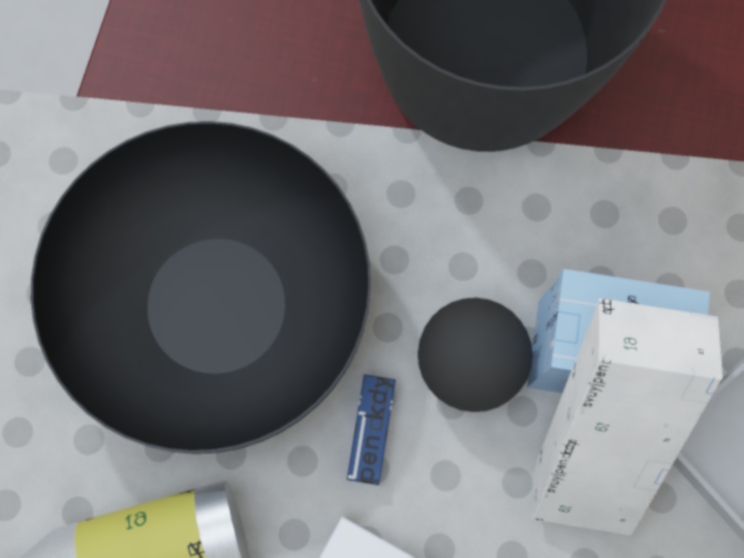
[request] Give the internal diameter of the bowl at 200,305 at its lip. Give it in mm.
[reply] roughly 158 millimetres
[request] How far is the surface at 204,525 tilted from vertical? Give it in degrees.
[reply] roughly 78°
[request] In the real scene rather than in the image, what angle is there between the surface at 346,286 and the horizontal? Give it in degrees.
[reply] roughly 49°
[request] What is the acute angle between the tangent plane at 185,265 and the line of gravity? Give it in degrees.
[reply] roughly 90°
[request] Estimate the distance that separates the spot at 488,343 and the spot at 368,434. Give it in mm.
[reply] roughly 80 millimetres
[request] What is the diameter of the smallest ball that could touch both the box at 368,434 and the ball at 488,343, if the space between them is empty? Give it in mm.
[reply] roughly 14 millimetres
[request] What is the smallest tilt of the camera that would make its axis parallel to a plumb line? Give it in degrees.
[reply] roughly 13°
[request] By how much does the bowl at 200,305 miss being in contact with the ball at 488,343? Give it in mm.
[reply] roughly 30 millimetres
